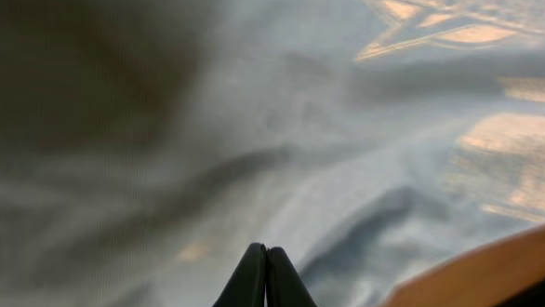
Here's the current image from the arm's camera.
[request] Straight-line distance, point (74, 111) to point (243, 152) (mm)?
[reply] Around 54 millimeters.
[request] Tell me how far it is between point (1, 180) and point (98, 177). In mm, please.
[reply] Around 26 millimeters.
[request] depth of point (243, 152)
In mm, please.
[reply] Around 111 millimeters.
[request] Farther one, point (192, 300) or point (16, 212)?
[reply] Point (192, 300).
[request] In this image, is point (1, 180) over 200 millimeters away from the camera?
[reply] No.
